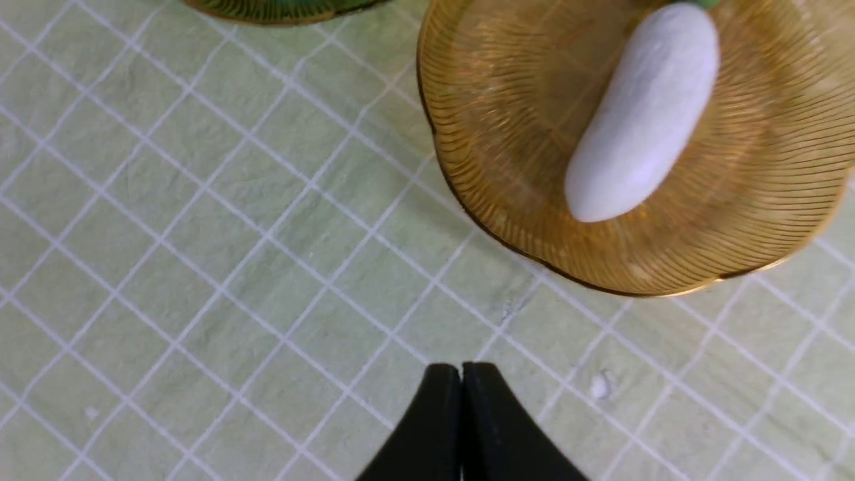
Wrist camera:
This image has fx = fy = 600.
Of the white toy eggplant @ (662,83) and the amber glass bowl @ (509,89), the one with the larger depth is the amber glass bowl.
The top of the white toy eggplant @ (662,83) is 57 millimeters above the tabletop.
